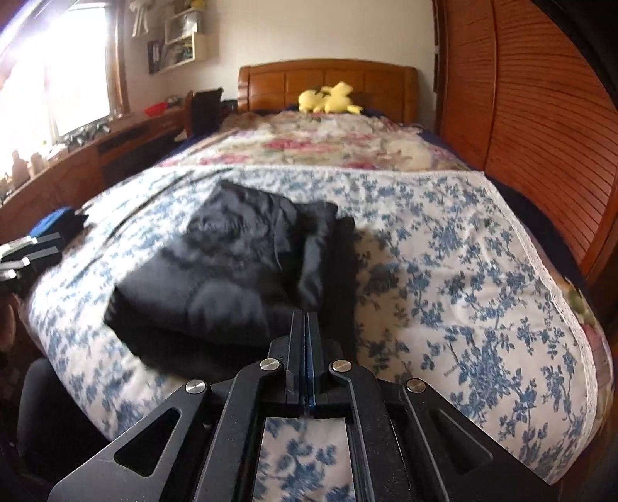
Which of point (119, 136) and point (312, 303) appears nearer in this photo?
point (312, 303)

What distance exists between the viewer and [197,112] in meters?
1.21

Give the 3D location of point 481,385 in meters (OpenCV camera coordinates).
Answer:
(0.178, 0.129, 0.159)

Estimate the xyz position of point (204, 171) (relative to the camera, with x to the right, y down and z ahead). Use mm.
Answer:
(-339, -292, 739)

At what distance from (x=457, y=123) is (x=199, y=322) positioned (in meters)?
1.46

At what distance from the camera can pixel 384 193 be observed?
1.735 feet

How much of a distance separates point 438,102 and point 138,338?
1794mm

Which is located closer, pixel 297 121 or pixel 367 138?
pixel 367 138

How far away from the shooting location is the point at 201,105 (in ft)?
3.98

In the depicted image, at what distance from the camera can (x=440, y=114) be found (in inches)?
45.75

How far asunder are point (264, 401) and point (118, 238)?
0.58 metres

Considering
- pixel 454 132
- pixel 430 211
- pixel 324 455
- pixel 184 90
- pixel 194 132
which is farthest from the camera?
pixel 184 90

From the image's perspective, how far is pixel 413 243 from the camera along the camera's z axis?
15.04 inches

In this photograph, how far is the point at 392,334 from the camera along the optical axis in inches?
9.45

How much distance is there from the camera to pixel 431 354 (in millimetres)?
208

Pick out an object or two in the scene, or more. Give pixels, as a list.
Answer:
- garment [240,270]

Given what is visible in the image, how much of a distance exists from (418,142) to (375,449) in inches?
39.26

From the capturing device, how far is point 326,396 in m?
0.07
